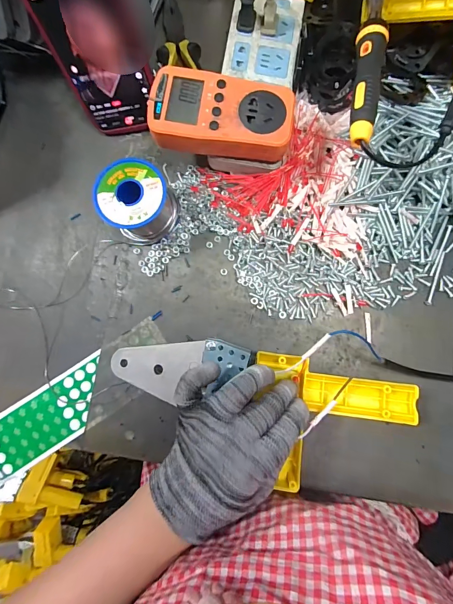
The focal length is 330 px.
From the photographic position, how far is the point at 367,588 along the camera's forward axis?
0.728 feet

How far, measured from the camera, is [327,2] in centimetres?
32.0

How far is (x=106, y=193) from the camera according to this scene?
29.6 cm

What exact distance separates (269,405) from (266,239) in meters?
0.162

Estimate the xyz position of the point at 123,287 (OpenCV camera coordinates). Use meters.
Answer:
(-0.107, -0.017, 0.349)

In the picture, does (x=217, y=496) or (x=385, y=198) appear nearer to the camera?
(x=217, y=496)

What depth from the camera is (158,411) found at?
34.2cm

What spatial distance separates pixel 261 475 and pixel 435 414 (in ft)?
0.629

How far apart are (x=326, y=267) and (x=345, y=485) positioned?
0.208 m

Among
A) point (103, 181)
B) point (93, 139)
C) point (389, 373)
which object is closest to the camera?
point (103, 181)

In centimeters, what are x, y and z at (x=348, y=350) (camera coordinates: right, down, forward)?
(12.3, 4.7, 33.2)

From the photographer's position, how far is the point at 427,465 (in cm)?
32.0

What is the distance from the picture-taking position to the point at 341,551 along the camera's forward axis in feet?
0.800

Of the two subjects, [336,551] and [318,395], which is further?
[318,395]

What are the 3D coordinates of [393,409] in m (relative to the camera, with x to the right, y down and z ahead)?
(0.154, 0.097, 0.307)

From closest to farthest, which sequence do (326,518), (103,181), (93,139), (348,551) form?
(348,551) < (326,518) < (103,181) < (93,139)

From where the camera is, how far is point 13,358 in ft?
1.169

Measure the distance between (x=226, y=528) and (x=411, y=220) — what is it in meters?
0.336

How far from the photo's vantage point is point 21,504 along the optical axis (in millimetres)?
899

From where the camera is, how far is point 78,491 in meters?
0.964

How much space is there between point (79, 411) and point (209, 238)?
0.218 m

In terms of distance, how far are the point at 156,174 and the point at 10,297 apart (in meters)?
0.206

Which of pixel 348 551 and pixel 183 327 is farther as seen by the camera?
pixel 183 327
